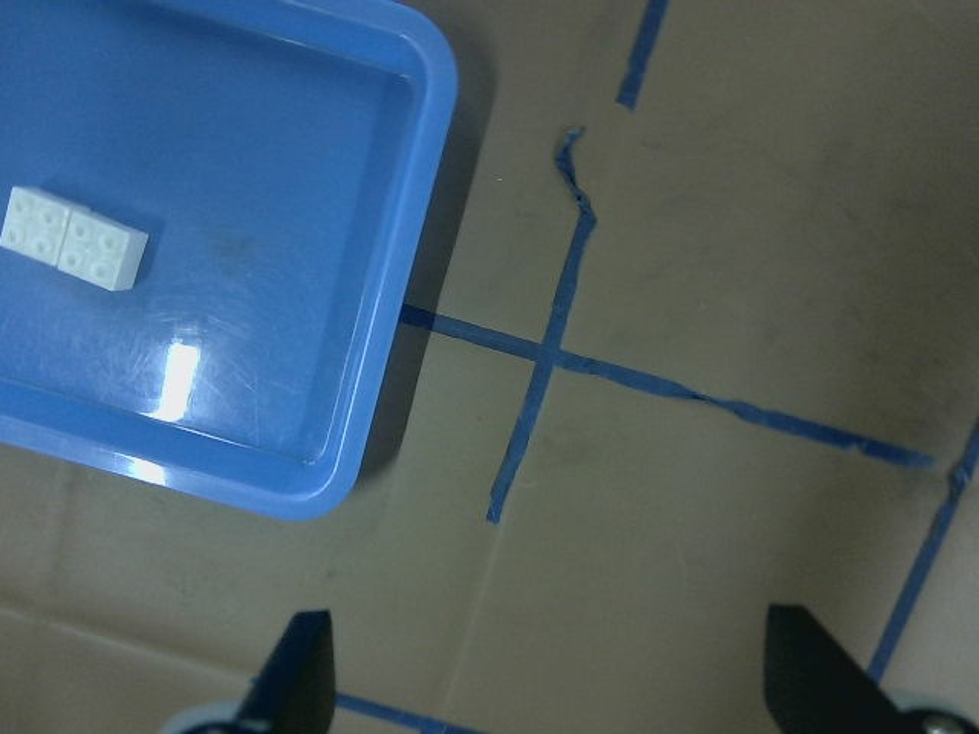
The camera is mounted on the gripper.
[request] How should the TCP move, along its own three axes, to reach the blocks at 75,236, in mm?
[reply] Shift 229 mm left, 107 mm up and 218 mm forward.
